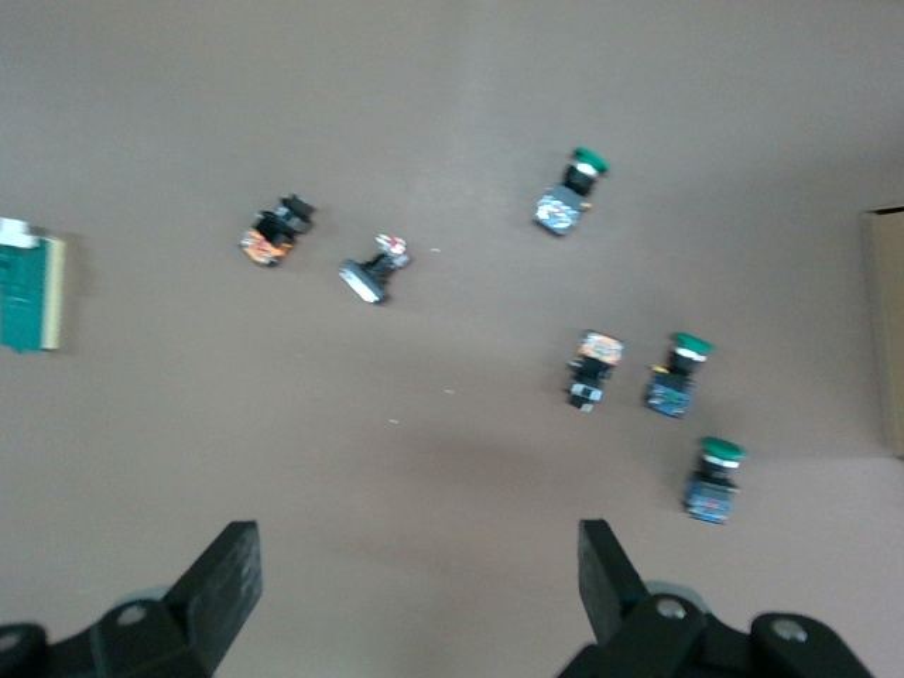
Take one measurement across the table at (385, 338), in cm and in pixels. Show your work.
Actual span ≈ 82.1 cm
Endpoints: (78, 338), (867, 338)
Span in pixels = 867 - 78 = 789 px
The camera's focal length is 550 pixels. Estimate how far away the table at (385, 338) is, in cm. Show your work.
Distance = focal length * actual span / span in pixels = 550 * 82.1 / 789 = 57.2 cm
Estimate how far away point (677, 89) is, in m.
0.511
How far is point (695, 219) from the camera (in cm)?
52.4
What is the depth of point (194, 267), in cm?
58.0
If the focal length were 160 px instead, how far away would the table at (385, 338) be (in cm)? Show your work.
Distance = focal length * actual span / span in pixels = 160 * 82.1 / 789 = 16.6 cm
